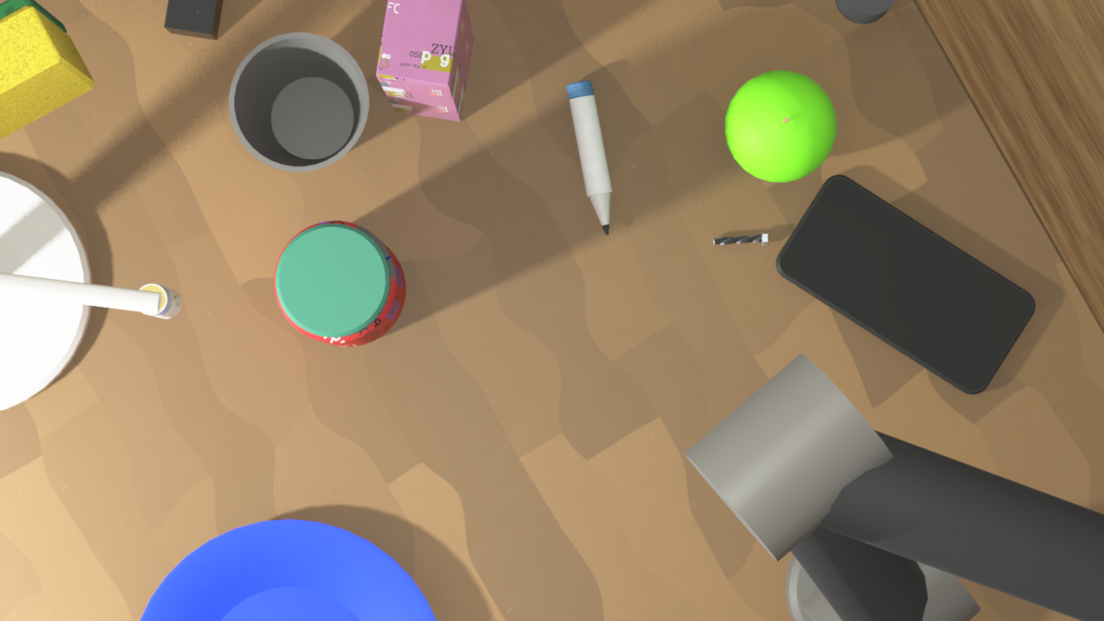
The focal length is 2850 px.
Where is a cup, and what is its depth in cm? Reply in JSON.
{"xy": [299, 102], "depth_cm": 164.2}
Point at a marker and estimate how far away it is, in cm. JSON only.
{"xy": [591, 149], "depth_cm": 163.1}
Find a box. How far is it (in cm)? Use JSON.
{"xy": [426, 57], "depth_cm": 146.4}
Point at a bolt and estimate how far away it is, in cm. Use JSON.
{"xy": [744, 239], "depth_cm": 163.8}
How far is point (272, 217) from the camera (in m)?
1.64
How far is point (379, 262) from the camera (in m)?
1.52
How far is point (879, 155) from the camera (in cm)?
164.5
